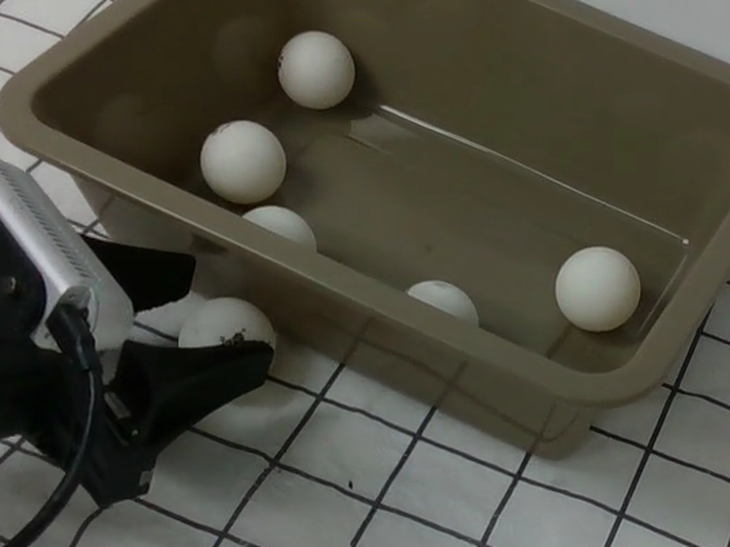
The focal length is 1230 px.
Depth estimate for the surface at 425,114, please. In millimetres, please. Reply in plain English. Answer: The surface at 425,114 appears at a camera distance of 697 millimetres.
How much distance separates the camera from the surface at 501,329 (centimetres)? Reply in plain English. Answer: The range from the camera to the surface at 501,329 is 59.5 centimetres.
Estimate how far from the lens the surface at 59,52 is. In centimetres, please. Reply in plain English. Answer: Looking through the camera, the surface at 59,52 is about 58.5 centimetres away.
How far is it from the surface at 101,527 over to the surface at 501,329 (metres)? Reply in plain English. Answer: The actual distance between the surface at 101,527 and the surface at 501,329 is close to 0.202 metres.
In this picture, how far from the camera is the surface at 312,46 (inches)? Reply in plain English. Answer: The distance between the lens and the surface at 312,46 is 26.7 inches.
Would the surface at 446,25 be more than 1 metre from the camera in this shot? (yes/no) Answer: no
